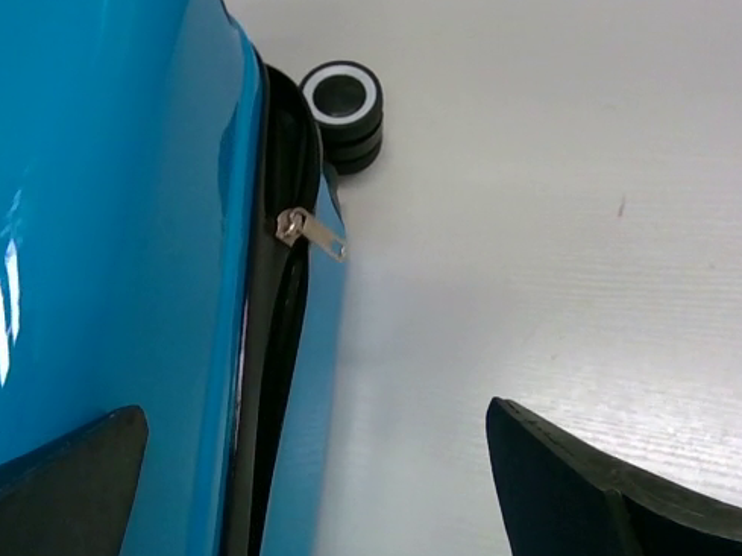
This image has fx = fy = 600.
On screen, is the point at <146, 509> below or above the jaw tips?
The point at <146, 509> appears below the jaw tips in the photo.
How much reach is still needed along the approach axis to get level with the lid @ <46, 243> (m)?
The lid @ <46, 243> is 0.026 m ahead.
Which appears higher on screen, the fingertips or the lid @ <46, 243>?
In the picture, the lid @ <46, 243> appears higher than the fingertips.
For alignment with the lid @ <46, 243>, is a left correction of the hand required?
Yes
